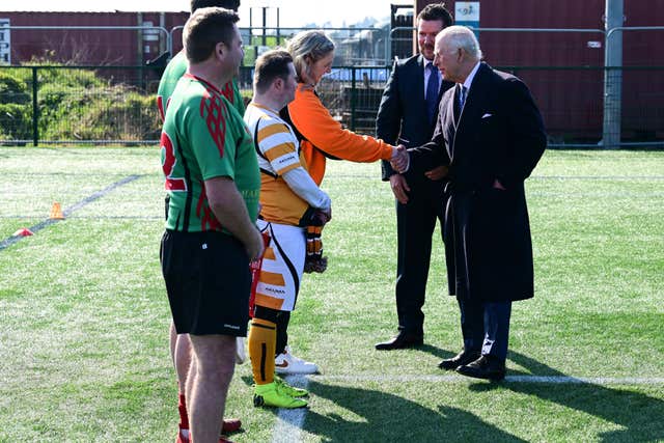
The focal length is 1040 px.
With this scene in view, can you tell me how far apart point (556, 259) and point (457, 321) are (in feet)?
7.62

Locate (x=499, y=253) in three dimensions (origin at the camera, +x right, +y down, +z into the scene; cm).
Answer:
(87, 17, 544)

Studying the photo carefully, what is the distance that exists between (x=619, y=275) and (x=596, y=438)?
3726 mm

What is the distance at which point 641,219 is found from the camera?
10922mm

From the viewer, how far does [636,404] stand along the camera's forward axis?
5047mm

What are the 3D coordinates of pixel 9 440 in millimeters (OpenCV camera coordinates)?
(-1408, 957, 4566)

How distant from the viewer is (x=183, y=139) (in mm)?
3701

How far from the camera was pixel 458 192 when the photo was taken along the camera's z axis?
559 centimetres

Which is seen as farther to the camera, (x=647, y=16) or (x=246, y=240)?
(x=647, y=16)

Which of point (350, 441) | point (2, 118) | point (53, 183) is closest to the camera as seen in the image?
point (350, 441)

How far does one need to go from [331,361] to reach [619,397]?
5.24 feet

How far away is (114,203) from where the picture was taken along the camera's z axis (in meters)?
12.3

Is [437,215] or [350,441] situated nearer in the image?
[350,441]

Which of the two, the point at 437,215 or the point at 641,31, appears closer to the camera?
the point at 437,215

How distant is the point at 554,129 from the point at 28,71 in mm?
12997

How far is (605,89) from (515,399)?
1758cm

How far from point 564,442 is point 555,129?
19.6m

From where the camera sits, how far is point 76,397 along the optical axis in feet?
17.0

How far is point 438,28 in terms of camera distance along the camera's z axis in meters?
6.06

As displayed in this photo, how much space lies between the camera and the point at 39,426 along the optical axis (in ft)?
15.5

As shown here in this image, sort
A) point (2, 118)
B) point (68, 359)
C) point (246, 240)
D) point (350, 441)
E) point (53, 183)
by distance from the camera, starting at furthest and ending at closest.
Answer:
point (2, 118), point (53, 183), point (68, 359), point (350, 441), point (246, 240)

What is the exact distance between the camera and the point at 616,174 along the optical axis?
15656 millimetres

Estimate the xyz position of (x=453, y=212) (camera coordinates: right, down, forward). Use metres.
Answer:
(0.66, -0.05, 5.67)
